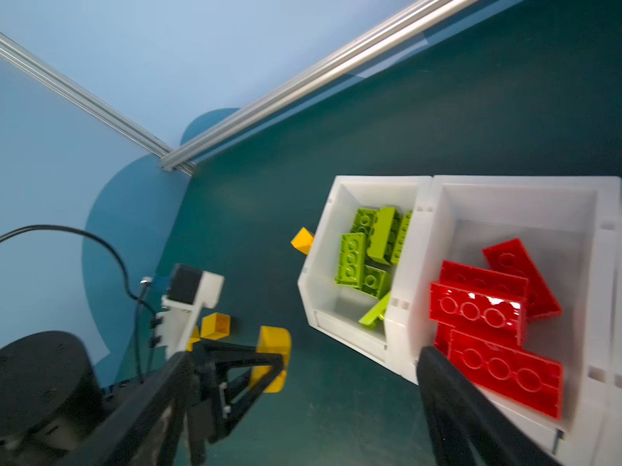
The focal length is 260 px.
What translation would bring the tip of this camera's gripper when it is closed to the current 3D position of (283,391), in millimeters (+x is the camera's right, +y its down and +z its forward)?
(-31, 157, 271)

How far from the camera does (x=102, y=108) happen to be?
2.198 feet

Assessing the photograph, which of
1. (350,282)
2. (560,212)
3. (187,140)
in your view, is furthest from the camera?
(187,140)

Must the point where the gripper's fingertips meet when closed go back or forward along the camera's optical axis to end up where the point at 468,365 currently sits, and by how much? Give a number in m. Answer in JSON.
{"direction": "forward", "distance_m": 0.114}

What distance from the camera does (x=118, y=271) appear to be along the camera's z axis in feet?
2.318

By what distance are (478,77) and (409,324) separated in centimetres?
34.1

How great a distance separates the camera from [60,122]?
2.015 feet

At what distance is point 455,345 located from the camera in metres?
0.221

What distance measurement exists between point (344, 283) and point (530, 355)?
0.578ft

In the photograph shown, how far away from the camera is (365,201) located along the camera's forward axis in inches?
13.98

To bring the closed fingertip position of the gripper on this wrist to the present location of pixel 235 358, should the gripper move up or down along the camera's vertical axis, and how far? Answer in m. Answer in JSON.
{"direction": "down", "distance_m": 0.063}

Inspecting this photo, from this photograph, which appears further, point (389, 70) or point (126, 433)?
point (389, 70)

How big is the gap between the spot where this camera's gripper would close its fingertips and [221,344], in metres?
0.169

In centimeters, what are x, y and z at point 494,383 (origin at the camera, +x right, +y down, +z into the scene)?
(12.9, 9.9, 20.2)

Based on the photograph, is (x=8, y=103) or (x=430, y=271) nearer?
(x=430, y=271)

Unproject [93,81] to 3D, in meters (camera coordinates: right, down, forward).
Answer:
(-0.559, -0.364, 0.613)

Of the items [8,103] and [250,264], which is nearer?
[250,264]

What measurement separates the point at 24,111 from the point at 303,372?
0.830 metres

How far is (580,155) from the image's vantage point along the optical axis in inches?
10.71

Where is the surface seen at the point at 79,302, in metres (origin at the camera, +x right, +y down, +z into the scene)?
(-0.585, 0.164, 0.635)

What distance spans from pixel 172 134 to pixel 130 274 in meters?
0.405

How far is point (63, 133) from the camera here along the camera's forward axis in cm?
61.9

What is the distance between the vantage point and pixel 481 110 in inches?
13.76

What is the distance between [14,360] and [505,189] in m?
0.362

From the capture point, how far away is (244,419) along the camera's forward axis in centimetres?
38.7

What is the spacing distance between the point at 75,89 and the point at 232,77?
446 millimetres

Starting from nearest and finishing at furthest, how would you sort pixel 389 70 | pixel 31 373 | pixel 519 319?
pixel 31 373 → pixel 519 319 → pixel 389 70
